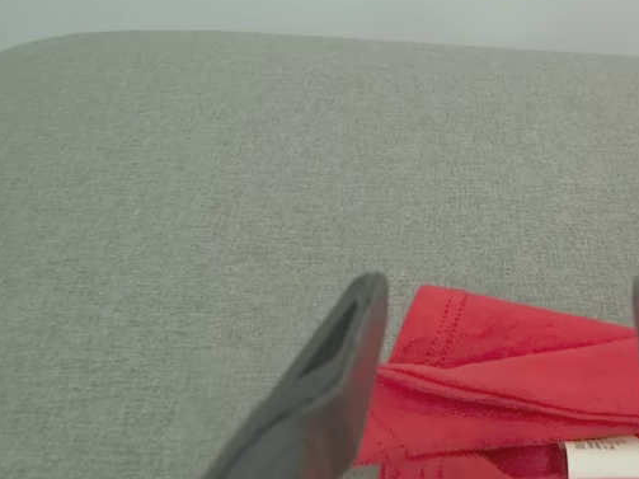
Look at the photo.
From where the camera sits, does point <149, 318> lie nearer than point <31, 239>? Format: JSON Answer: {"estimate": true}
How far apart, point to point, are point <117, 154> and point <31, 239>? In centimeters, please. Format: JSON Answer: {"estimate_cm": 6.2}
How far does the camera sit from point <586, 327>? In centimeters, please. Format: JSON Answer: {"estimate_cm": 20.8}
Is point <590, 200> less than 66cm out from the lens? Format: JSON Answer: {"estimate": true}
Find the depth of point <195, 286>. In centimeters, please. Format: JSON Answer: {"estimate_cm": 26.4}
